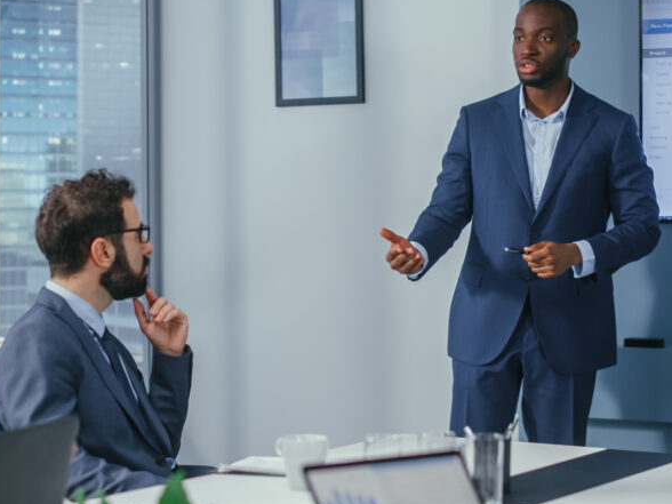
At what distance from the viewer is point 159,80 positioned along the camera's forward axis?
18.8 ft

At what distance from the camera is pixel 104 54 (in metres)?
5.45

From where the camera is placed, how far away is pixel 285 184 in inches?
217

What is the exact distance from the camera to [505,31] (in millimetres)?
5020

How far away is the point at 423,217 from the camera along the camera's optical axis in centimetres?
426

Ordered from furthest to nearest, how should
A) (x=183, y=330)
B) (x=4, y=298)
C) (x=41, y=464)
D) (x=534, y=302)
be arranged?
(x=4, y=298), (x=534, y=302), (x=183, y=330), (x=41, y=464)

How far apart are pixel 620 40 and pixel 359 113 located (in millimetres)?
1145

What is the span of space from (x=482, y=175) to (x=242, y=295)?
169 cm

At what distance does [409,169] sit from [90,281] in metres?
2.42

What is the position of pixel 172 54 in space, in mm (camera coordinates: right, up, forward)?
(-686, 828, 5701)

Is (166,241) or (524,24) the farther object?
(166,241)

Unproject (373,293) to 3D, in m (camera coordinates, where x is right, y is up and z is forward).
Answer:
(0.14, -0.16, 5.37)

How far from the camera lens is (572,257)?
12.5 ft

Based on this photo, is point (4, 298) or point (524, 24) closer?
point (524, 24)

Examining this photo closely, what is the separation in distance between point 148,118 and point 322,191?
84 centimetres

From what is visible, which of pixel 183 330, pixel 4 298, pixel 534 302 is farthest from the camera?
pixel 4 298

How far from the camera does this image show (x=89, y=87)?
17.6 ft

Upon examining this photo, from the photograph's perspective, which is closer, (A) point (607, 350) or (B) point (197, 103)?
(A) point (607, 350)

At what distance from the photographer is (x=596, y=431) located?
15.4 ft

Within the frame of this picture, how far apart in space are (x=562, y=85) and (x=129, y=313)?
2235 mm

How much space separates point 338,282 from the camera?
543 centimetres

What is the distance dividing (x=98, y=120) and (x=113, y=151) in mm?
150

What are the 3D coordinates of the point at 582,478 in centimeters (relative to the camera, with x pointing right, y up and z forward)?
(47, -44, 267)
